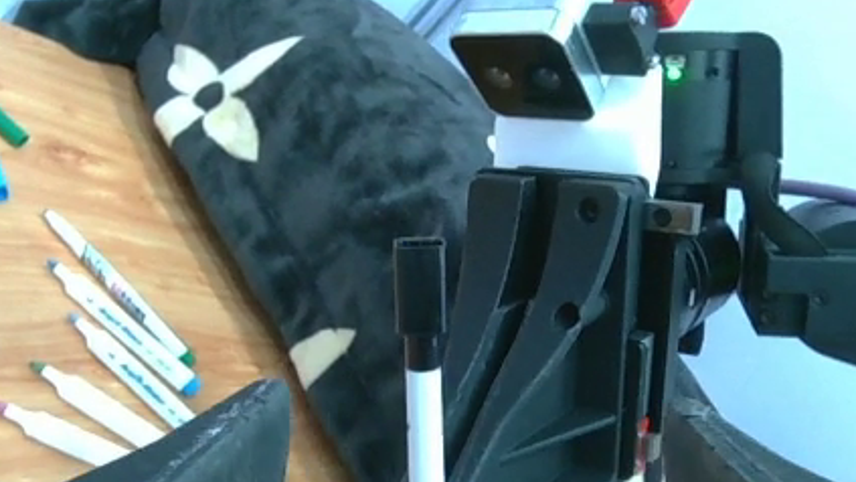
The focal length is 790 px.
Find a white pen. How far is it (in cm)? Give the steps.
Pixel: (73, 239)
Edges: (47, 210), (191, 365)
Size in the image = sqrt((191 - 47)^2 + (365 - 210)^2) = 212 px
True size: about 13.2 cm
Depth = focal length * true size / size in the image = 790 * 13.2 / 212 = 49.2 cm
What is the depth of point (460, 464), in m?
0.223
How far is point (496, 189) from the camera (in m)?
0.255
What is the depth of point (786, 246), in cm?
30.9
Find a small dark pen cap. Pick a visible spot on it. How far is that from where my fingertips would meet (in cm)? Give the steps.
Where the fingertips would meet: pixel (476, 411), depth: about 14.9 cm
Small dark pen cap: pixel (415, 256), depth: about 19.4 cm
Ahead = object depth - fingertip depth = 19.4 - 14.9 = 4.5 cm
Right of the fingertips: about -1.5 cm
Down from the fingertips: about -3.2 cm
Total distance = sqrt(ahead^2 + right^2 + down^2) = sqrt(4.5^2 + (-1.5)^2 + (-3.2)^2) = 5.7 cm
